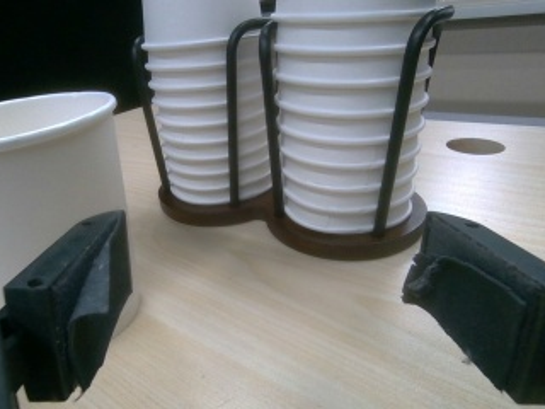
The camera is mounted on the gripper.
Operator: How far is pixel (465, 297) from me, looking through this camera? No need to be exact.
Robot: 8 cm
Operator: Say the depth of pixel (321, 172). No need to be exact.
Robot: 21 cm
Operator: what's the real distance pixel (465, 297) to pixel (242, 258)
No need to be exact.
Robot: 16 cm
